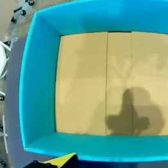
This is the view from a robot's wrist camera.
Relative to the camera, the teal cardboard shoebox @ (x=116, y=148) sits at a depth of 22.9 cm.
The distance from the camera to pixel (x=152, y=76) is 30.8 cm.
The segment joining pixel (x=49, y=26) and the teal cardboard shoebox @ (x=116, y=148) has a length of 33.5 cm.
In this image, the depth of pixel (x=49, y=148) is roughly 23.7 cm.
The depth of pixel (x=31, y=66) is 28.8 cm.
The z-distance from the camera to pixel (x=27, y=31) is 153.6 cm.
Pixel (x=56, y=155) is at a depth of 21.6 cm.
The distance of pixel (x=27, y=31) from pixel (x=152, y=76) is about 166.0 cm.
